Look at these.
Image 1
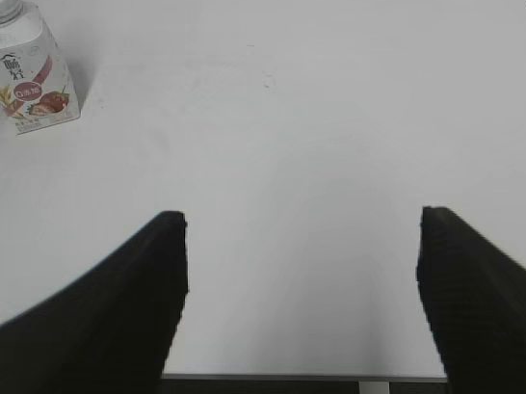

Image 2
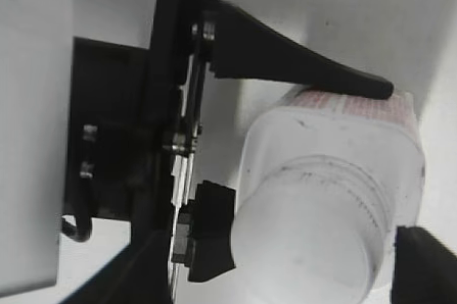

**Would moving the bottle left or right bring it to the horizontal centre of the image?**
Left

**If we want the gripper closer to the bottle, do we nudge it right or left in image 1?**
Left

